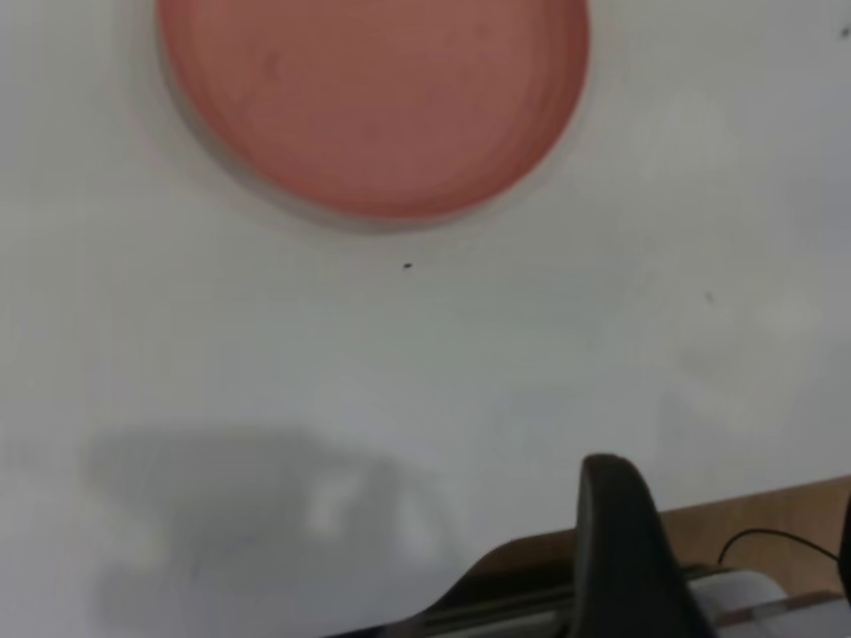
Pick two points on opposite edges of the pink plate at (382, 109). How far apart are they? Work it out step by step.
Physical size ~ 17.0 cm
Edge pixels: (194, 109), (573, 109)
Apparent size = 573 - 194 = 379 px
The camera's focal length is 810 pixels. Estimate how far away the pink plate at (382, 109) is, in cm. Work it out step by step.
Distance = focal length * physical size / apparent size = 810 * 17.0 / 379 = 36.3 cm
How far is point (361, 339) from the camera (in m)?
0.355
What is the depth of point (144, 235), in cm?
33.9
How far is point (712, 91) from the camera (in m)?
0.420
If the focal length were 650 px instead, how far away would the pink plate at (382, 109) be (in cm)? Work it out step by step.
Distance = focal length * physical size / apparent size = 650 * 17.0 / 379 = 29.2 cm
